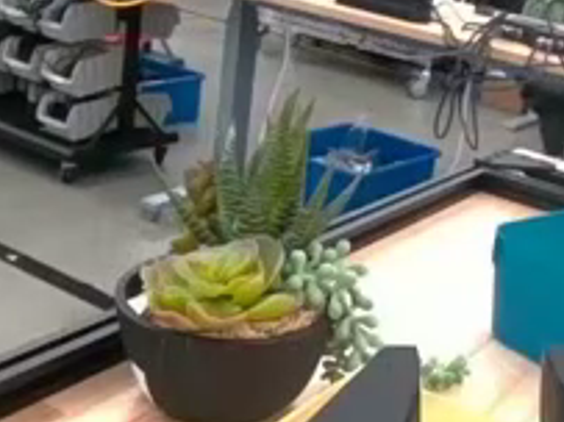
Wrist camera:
**Question:** The surface at <212, 262> is how far from the camera?
**Answer:** approx. 40.8 centimetres

**Question:** How far away from the viewer does the surface at <370, 348> sit?
**Answer:** approx. 43.9 centimetres

**Question:** Which has more distance from the camera: the surface at <404, 317> or the surface at <59, 306>?
**Answer:** the surface at <59, 306>

**Question:** how far is the surface at <212, 262> from the surface at <59, 306> in real life
**Answer:** approx. 209.2 centimetres

**Question:** Work out how far the surface at <418, 81> is from the camera's viewpoint.
**Answer:** approx. 466.8 centimetres

